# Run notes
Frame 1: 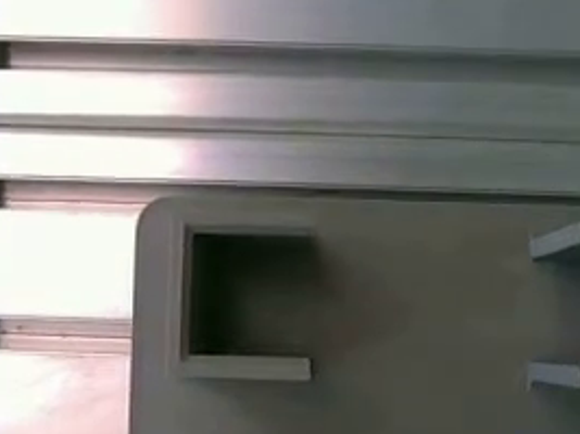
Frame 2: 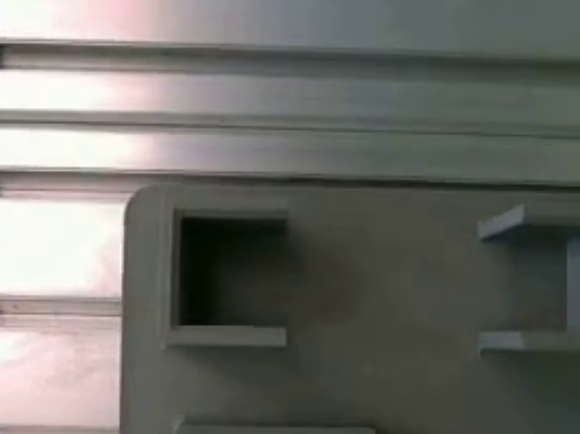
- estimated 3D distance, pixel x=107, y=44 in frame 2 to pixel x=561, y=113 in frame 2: 0.14 m.
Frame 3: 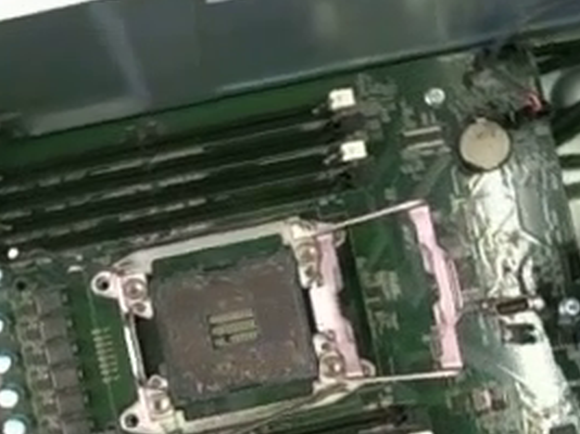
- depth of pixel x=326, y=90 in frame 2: 0.28 m.
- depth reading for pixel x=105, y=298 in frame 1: 0.24 m.
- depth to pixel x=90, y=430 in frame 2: 0.26 m.
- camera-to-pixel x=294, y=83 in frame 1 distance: 0.25 m.
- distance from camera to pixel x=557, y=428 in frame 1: 0.23 m.
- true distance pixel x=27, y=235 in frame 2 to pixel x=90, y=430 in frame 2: 0.06 m.
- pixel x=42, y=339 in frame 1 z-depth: 0.24 m.
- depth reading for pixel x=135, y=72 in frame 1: 0.25 m.
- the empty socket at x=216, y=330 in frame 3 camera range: 0.34 m.
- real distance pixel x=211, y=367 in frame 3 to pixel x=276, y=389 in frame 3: 0.03 m.
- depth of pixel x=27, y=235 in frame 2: 0.26 m.
